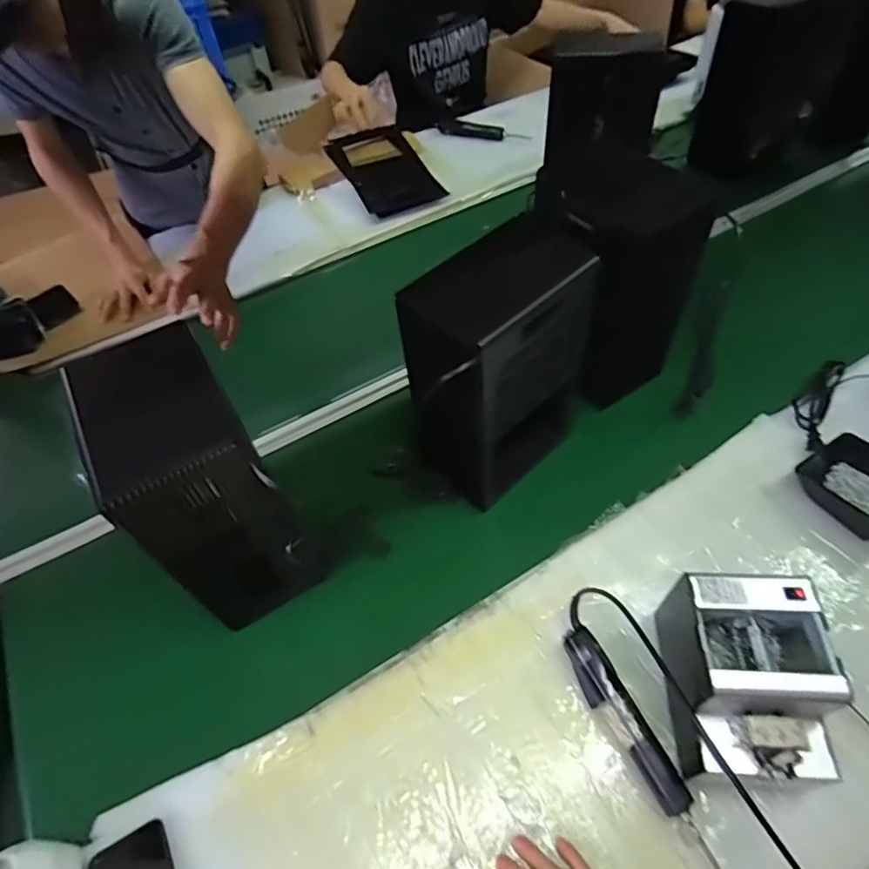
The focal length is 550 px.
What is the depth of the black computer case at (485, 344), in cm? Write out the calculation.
Edges: (493, 230), (493, 503)
True size ≈ 36.9 cm
Size in the image = 503 − 230 = 273 px
Depth = focal length × true size / size in the image = 550 × 36.9 / 273 = 74.3 cm
